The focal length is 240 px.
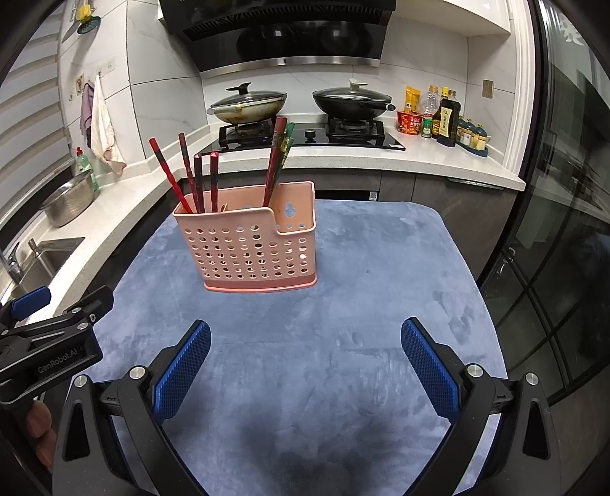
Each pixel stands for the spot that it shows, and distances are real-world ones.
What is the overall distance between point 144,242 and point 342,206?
1.774 ft

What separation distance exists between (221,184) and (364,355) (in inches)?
27.01

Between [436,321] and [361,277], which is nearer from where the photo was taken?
[436,321]

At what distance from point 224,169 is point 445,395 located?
0.77 m

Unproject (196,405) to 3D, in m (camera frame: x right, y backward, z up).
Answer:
(-0.136, -0.225, -0.183)

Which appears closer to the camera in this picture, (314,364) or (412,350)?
(412,350)

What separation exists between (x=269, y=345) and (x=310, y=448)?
14.3 cm

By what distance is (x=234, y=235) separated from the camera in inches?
11.24

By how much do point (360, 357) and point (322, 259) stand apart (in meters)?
0.18

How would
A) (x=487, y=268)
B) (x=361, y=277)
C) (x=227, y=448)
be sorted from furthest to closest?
(x=487, y=268) > (x=361, y=277) > (x=227, y=448)

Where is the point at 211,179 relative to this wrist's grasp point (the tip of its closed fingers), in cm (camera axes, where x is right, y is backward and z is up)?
(-9.5, -8.2, 11.2)

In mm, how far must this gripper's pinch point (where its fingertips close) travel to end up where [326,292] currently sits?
227

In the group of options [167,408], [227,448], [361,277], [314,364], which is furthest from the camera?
[361,277]

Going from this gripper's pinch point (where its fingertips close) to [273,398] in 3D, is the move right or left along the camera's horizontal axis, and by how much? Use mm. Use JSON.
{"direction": "left", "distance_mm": 39}

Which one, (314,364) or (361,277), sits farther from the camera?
(361,277)

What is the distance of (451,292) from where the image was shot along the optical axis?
335mm

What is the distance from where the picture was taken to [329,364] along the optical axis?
0.27 metres

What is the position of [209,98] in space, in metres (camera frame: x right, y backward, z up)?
(-0.527, -0.991, 0.856)

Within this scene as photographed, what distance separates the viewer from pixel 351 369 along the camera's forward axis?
0.26 metres

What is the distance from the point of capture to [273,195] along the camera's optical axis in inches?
12.38

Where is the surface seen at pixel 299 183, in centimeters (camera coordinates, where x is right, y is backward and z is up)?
(-1.0, -30.7, 9.8)

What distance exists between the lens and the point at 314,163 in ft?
2.19

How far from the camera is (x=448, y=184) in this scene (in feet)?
2.23

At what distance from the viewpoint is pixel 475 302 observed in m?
0.32

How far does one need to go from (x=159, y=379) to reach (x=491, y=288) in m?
1.52

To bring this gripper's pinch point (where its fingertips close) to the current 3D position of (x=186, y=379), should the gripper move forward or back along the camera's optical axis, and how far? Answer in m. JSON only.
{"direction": "back", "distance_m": 0.047}

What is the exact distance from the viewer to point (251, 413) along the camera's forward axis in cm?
22.4
